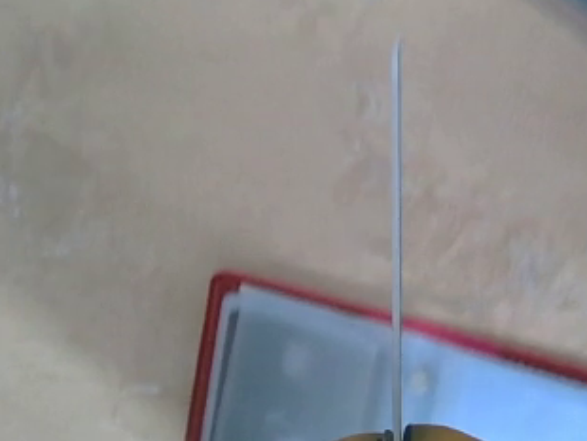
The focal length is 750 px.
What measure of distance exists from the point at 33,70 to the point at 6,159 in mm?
39

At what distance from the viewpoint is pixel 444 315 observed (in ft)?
0.705

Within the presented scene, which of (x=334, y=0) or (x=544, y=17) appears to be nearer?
(x=544, y=17)

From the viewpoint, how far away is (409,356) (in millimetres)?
216

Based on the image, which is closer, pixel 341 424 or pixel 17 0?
pixel 341 424

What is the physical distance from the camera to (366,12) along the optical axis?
0.763ft

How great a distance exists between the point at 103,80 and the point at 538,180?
0.177 metres

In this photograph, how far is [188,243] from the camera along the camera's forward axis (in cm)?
27.2

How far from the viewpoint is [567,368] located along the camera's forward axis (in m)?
0.194

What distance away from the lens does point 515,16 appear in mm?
204

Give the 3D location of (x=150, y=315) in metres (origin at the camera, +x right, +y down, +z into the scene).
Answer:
(-0.051, 0.034, 0.282)

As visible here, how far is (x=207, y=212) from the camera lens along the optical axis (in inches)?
10.54

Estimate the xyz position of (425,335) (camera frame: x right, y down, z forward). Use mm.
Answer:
(39, 34, 216)

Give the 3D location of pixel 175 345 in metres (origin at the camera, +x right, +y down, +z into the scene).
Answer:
(-0.041, 0.044, 0.274)

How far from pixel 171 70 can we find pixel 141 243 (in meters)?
0.064

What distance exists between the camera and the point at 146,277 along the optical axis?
28.3 cm

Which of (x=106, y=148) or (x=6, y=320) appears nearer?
(x=106, y=148)

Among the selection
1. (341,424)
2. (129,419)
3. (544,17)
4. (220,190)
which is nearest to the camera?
(544,17)

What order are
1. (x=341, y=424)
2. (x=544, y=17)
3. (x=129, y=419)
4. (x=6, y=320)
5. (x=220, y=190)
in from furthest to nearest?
(x=6, y=320) → (x=129, y=419) → (x=220, y=190) → (x=341, y=424) → (x=544, y=17)

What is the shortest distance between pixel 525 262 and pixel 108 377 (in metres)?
0.168

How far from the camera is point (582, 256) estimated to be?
192 millimetres

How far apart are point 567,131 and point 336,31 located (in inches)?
3.28
